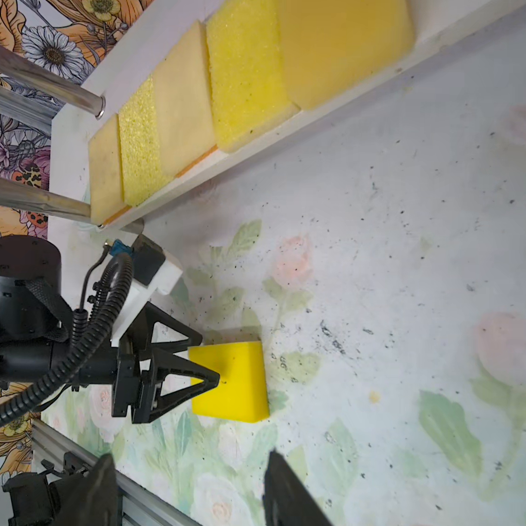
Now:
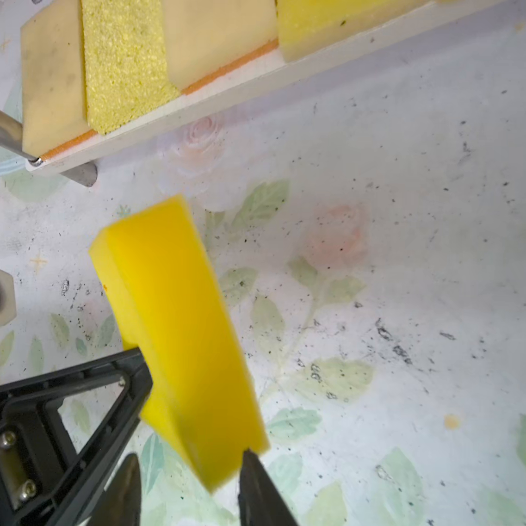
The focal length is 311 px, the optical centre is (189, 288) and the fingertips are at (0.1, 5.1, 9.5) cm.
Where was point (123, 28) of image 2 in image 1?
[140, 140]
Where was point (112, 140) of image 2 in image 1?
[141, 209]
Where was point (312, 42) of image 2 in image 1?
[238, 143]
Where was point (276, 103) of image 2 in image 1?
[250, 164]
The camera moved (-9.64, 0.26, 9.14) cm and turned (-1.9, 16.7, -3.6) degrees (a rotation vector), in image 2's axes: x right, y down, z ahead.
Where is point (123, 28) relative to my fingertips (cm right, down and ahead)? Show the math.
Match in image 1: (140, 140)
Lens distortion: small
Without the rotation = (140, 140) rotated by (1.9, -16.7, 3.6) degrees = (49, 107)
Disparity in y = 107 - 28 = 79 px
Pixels from centre = 107 - 288 = -181 px
Depth = (focal length * move down - pixels from centre * move ahead) / disparity = (311 * 0.26 - (-181) * 9.14) / 79 = (80.86 - (-1654.34)) / 79 = 1735.2 / 79 = 22.0 cm
Right of the camera ~ -4.7 cm
Down from the camera ~ -17.2 cm
From the fingertips = (right, down, depth) - fingertips = (-4.7, -17.2, 22.0) - (0.1, 5.1, 9.5) = (-4.8, -22.3, 12.5) cm
Would closing now pinch that exact spot? no
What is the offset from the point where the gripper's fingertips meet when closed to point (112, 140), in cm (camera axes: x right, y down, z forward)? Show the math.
Match in image 1: (141, 209)
Lens distortion: small
Without the rotation = (141, 209) rotated by (1.9, -16.7, 3.6) degrees = (46, 184)
Disparity in x = 46 - 112 = -66 px
Pixels from centre = 46 - 189 = -143 px
Depth = (focal length * move right - pixels from centre * move ahead) / disparity = (311 * (-9.64) - (-143) * 9.14) / (-66) = (-2998.04 - (-1307.02)) / (-66) = -1691.02 / (-66) = 25.6 cm
Right of the camera ~ -6.4 cm
Down from the camera ~ -11.4 cm
From the fingertips = (right, down, depth) - fingertips = (-6.4, -11.4, 25.6) - (0.1, 5.1, 9.5) = (-6.5, -16.5, 16.1) cm
Would closing now pinch that exact spot? no
